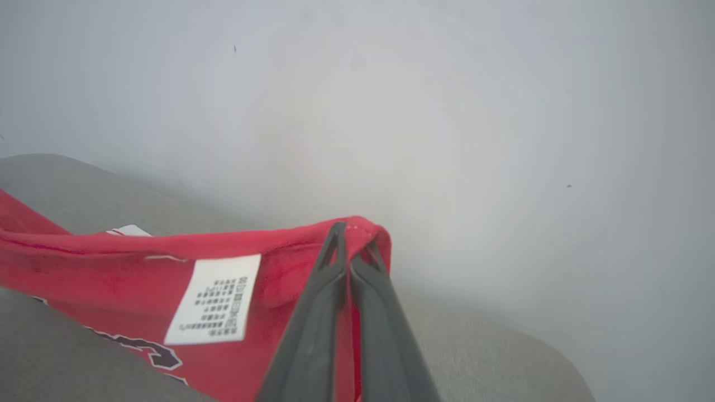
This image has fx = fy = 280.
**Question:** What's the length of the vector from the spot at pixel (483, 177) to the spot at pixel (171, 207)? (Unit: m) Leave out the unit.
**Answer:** 0.516

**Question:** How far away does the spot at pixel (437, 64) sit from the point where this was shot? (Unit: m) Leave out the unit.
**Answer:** 0.373

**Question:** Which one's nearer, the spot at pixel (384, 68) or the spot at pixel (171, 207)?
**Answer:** spot at pixel (384, 68)

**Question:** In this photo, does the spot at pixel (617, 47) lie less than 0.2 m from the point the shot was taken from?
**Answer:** No.

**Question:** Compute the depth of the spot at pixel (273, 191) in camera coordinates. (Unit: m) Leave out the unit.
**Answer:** 0.550

